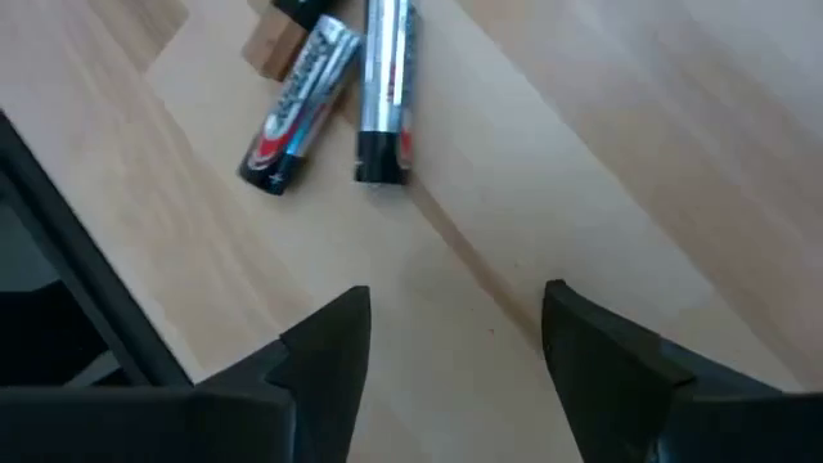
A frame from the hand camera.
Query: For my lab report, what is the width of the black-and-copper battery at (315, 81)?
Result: Approximately 0.011 m.
